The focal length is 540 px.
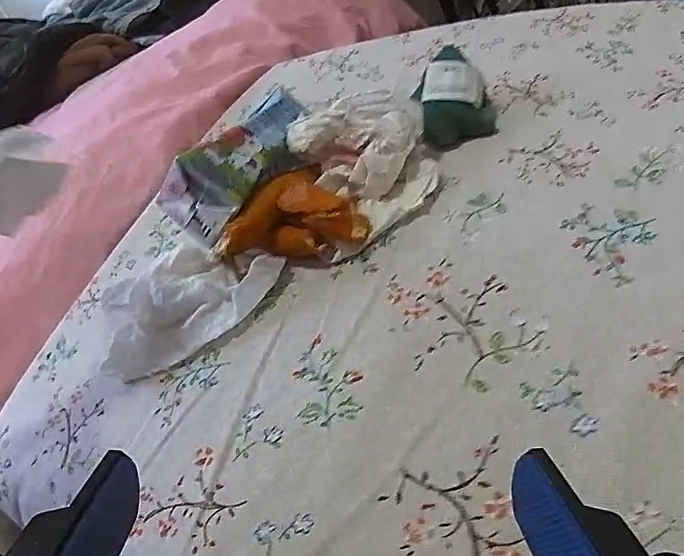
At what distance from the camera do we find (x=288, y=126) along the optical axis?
0.31 metres

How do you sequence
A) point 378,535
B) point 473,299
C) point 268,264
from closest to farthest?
point 378,535
point 473,299
point 268,264

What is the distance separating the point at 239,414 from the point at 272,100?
0.656 ft

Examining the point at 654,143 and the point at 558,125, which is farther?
the point at 558,125

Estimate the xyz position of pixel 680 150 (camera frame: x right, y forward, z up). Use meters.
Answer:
(0.175, 0.237, 0.069)

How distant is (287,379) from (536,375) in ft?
0.35

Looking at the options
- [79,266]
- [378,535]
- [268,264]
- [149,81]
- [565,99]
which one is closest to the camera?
[378,535]

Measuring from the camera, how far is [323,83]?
0.47m

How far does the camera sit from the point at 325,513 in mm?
176

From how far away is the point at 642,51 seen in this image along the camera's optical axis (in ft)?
1.04

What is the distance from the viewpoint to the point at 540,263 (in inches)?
8.82

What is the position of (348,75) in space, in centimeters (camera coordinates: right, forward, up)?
(0.6, 46.0, 18.0)

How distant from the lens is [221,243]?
275 millimetres

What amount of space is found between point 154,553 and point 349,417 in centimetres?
9.6

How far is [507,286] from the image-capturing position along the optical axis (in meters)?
0.22

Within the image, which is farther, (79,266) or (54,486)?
(79,266)

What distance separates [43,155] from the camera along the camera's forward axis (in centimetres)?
23.3

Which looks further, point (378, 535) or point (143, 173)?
point (143, 173)

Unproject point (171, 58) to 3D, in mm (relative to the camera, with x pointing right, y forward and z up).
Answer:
(-197, 579, 261)

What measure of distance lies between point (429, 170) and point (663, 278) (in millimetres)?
143

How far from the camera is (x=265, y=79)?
1.760 feet

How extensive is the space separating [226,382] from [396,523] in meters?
0.11

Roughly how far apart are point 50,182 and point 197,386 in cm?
12.3
